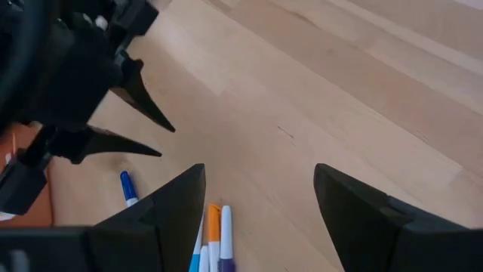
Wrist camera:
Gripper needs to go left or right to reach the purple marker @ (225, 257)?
Confirmed: left.

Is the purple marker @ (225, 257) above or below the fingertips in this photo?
In the photo, the purple marker @ (225, 257) is below the fingertips.

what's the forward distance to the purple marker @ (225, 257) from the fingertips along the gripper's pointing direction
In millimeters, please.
It's 87 millimeters.

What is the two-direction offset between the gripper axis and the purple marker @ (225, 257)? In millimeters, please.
Move the gripper 25 millimeters left and 141 millimeters down.

